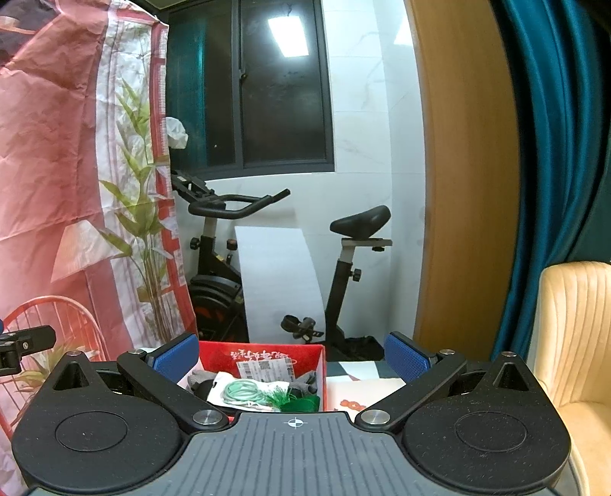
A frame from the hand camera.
Q: Given 0.7 m, is point (387, 210) nearer the camera than that? Return a boolean.
A: False
Q: Could you estimate how far point (231, 137) is from the camera? I need it in m.
A: 1.5
Q: what's the real distance point (271, 248) to point (231, 137)
I need it in m.
A: 0.7
Q: What distance is there between point (519, 266) and point (383, 137)? I need it in m.
A: 0.9
Q: What's the 3D distance point (155, 304) to point (387, 210)? I need it in m.
A: 0.9
Q: How far back from the lens is point (519, 266)? I need it in m.
A: 0.7
